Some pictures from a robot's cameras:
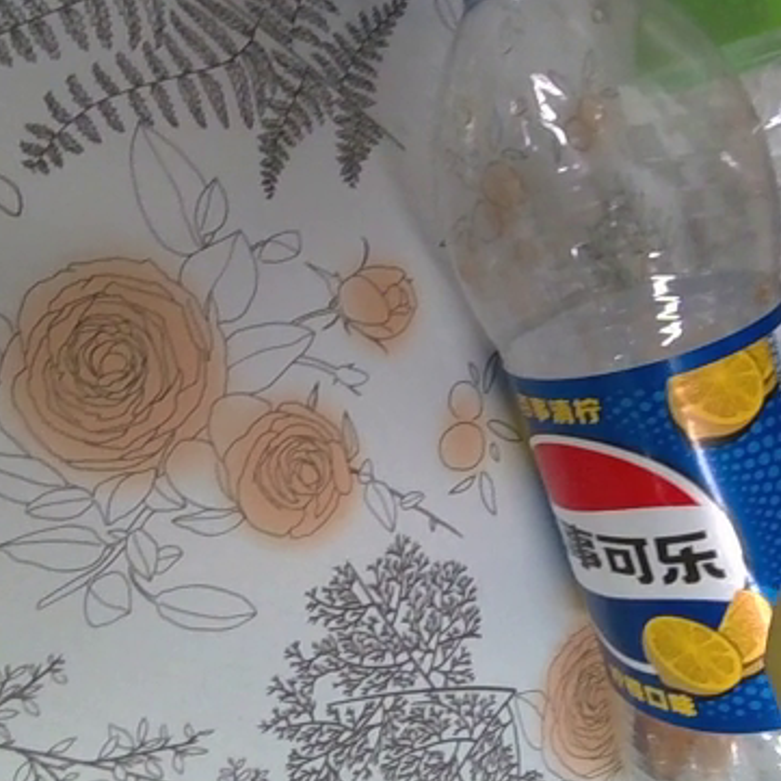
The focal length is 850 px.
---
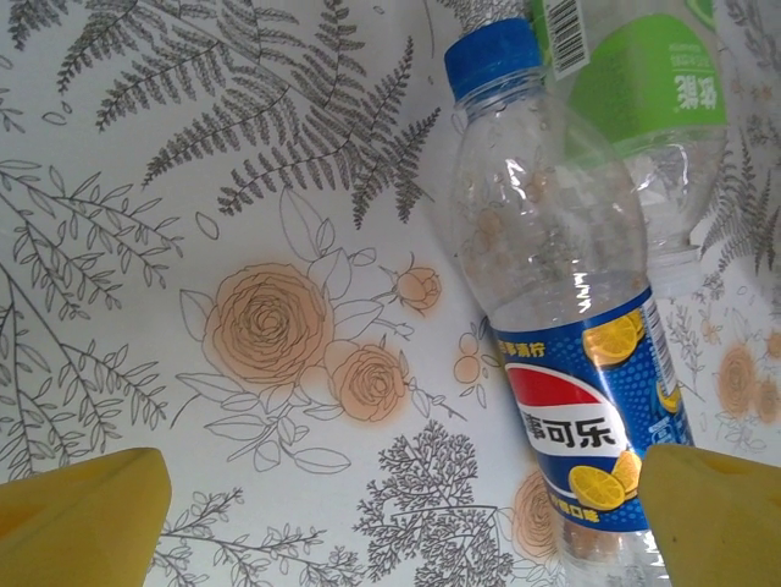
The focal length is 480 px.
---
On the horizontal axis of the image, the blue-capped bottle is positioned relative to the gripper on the right.
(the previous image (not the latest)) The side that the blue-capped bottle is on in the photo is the right.
